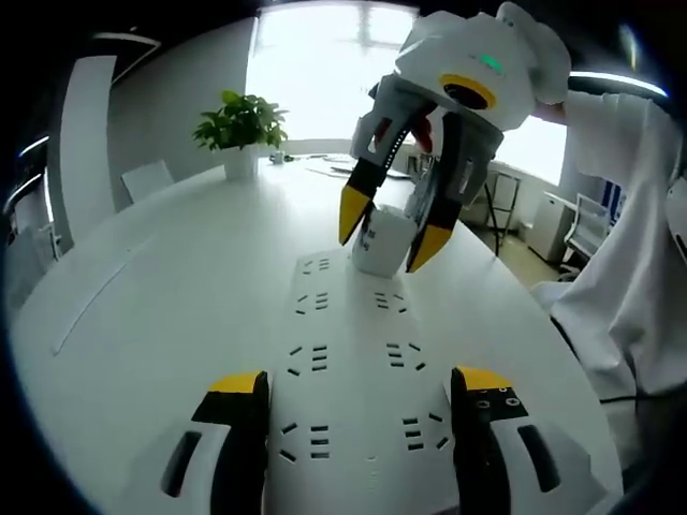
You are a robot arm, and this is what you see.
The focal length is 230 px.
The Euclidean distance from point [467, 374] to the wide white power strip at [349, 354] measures 6 centimetres.
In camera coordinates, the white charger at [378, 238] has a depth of 16 centimetres.
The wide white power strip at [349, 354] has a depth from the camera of 11 centimetres.
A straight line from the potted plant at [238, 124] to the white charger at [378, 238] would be 76 centimetres long.
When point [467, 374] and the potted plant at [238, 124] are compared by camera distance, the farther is the potted plant at [238, 124].
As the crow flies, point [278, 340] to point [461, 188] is 17 centimetres.
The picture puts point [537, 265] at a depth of 196 centimetres.
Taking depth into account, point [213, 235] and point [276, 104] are 68 centimetres apart.
